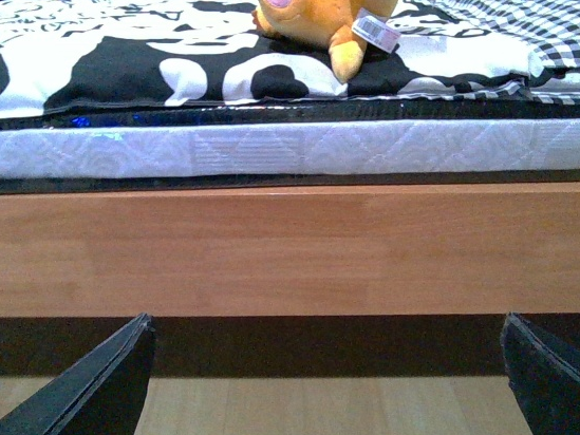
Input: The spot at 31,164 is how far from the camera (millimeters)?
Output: It's roughly 418 mm from the lens.
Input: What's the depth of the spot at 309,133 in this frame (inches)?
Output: Roughly 15.9 in.
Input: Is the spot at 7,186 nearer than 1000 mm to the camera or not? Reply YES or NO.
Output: YES.
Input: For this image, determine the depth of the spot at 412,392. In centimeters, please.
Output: Around 70.5 cm.
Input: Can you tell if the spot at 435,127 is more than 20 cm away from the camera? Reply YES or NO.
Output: YES.
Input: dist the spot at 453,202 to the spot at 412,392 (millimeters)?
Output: Looks like 426 mm.
